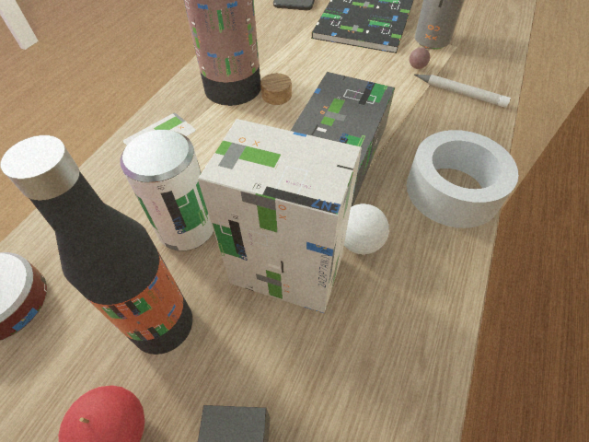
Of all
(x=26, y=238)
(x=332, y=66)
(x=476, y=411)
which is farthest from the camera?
(x=476, y=411)

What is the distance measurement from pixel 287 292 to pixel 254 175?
145 mm

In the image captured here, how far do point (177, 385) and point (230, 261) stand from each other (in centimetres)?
12.1

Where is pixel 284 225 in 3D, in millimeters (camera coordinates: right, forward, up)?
(-7, 284, -3)

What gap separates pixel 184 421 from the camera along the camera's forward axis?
0.33 m

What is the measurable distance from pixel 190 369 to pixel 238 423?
90 mm

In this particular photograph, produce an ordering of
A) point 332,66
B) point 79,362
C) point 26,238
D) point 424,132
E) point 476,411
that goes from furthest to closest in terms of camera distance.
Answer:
point 476,411 → point 332,66 → point 424,132 → point 26,238 → point 79,362

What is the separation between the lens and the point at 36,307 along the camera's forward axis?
1.259 feet

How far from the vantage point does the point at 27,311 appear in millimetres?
374

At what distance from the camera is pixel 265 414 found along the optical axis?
0.29m

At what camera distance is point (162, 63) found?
6.677 ft

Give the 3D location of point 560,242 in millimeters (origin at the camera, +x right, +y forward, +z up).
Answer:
(584, 852, -47)

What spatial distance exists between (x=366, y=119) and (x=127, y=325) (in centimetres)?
33.4

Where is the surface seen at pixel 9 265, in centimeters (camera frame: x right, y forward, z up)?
(-28.1, 38.4, -4.4)

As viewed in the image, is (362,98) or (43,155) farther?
(362,98)

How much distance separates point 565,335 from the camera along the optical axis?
0.70m

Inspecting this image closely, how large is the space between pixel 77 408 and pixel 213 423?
0.10 meters

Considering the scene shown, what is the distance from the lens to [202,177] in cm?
27.4

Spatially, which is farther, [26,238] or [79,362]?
[26,238]

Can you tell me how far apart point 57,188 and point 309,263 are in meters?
0.19

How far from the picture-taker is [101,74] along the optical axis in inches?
78.21

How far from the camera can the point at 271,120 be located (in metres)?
0.56

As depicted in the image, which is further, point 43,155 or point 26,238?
point 26,238
